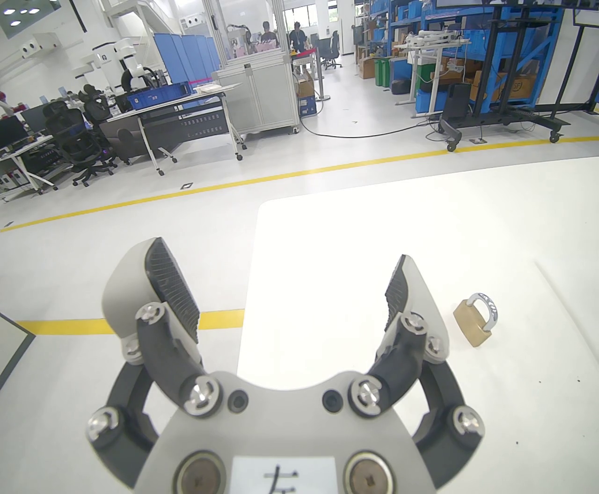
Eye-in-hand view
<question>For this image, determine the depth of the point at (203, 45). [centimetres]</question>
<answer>564.0</answer>
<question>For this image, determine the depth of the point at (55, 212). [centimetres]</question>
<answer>260.8</answer>
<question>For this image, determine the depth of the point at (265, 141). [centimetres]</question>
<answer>293.5</answer>
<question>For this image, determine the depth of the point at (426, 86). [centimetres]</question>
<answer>253.4</answer>
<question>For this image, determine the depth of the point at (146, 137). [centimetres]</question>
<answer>273.4</answer>
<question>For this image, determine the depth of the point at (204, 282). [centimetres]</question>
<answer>135.4</answer>
